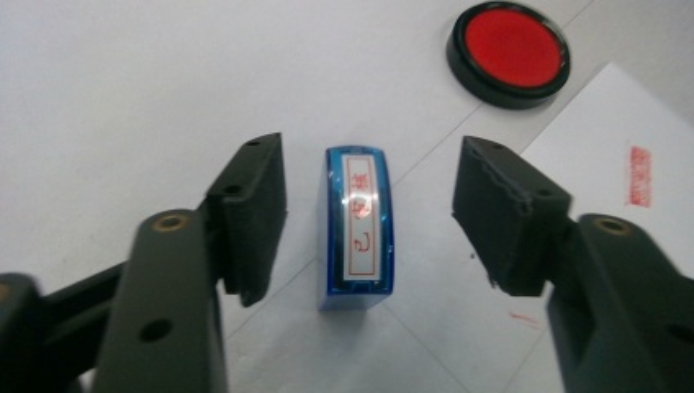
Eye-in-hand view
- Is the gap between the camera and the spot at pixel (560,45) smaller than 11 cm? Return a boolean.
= false
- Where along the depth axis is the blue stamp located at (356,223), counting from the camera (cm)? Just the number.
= 10.6
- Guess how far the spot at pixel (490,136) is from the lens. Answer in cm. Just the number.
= 18.7
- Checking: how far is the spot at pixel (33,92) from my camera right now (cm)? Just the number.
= 16.6
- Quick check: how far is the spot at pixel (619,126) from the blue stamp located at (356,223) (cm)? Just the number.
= 18.5
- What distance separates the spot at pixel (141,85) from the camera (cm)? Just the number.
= 17.4
